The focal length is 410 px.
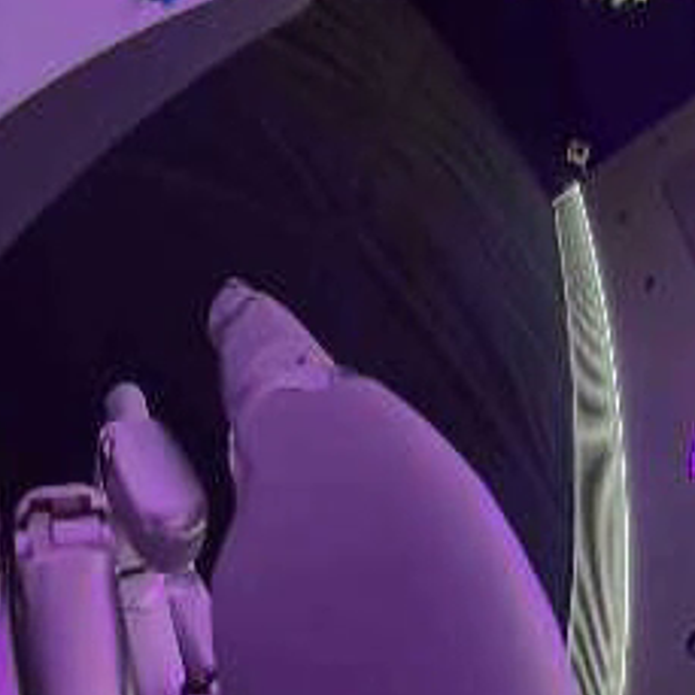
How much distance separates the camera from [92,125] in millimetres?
280

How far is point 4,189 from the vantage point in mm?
202

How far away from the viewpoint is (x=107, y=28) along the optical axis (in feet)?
0.696

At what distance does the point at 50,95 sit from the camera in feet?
0.644

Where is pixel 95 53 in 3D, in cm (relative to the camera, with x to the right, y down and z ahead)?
(-15.0, -16.4, 21.5)

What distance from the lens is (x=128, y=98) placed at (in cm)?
31.7

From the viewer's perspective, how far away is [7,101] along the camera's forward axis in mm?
159

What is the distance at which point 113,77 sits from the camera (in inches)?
10.39

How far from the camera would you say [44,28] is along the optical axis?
0.154 metres

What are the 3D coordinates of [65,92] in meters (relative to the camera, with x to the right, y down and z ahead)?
(-0.171, -0.144, 0.212)

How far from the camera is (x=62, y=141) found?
0.245 meters

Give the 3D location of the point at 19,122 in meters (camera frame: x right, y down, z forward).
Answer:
(-0.181, -0.118, 0.181)
